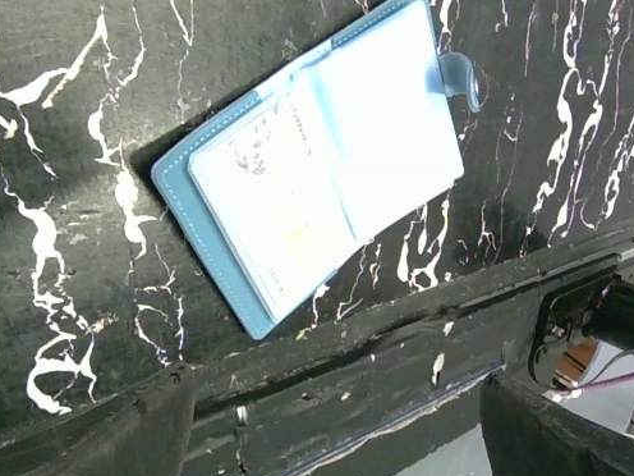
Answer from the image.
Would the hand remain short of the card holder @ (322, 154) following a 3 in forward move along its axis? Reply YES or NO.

YES

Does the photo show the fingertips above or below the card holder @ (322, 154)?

below

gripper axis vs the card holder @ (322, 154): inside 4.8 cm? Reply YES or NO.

YES

